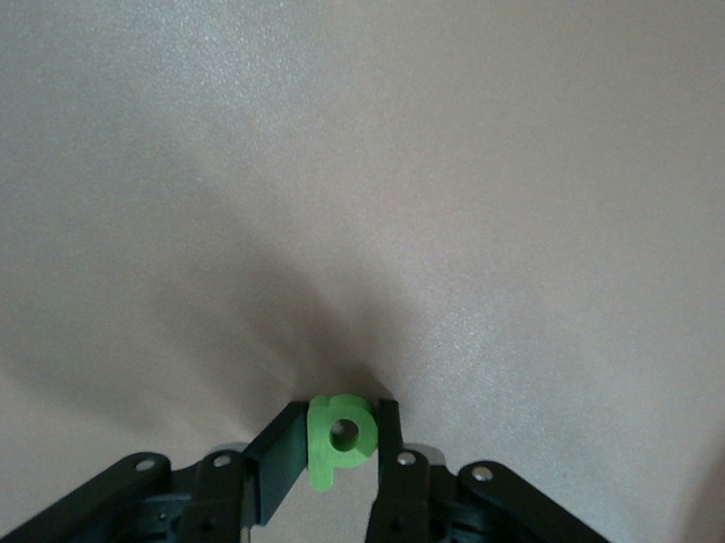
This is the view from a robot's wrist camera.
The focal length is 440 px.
Between the spot at pixel (x=593, y=458) and the spot at pixel (x=67, y=222), which is at greater depth? the spot at pixel (x=593, y=458)
Looking at this photo, what's the depth of the spot at pixel (x=658, y=224)? 15.6 cm
Compute the depth of the spot at pixel (x=66, y=389) in camera coordinates. 14.6 cm
Find out if the spot at pixel (x=551, y=515) is farther than 20 cm from the camera
Yes or no? no
Estimate the true distance between the spot at pixel (x=593, y=458) and the spot at pixel (x=551, y=515). 9.2 cm
